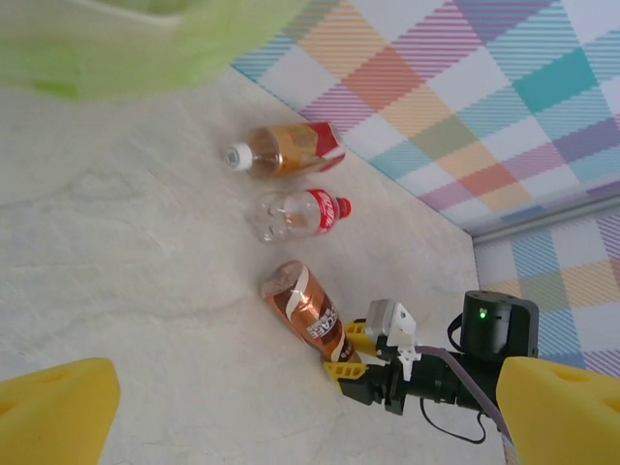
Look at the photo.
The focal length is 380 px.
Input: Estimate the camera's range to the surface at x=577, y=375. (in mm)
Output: 79 millimeters
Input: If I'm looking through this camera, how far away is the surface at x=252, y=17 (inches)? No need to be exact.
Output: 6 inches
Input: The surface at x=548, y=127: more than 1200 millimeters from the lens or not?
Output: no
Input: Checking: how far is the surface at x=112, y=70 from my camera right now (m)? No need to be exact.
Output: 0.14 meters
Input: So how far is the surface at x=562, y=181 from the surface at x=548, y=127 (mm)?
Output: 189 millimeters
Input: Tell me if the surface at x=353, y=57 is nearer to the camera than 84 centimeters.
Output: yes
